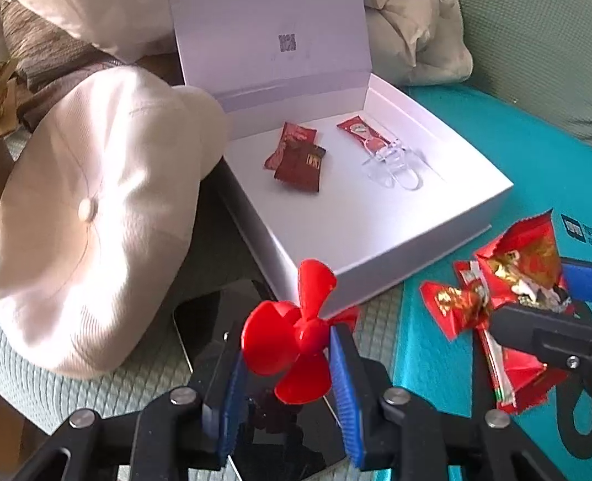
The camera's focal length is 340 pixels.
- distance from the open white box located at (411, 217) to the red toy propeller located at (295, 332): 0.223 m.
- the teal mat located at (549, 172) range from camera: 0.384 m.
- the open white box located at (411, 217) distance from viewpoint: 0.300 m.
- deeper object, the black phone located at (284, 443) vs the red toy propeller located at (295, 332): The black phone.
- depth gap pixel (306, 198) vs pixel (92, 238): 0.090 m.
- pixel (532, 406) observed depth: 0.190 m.
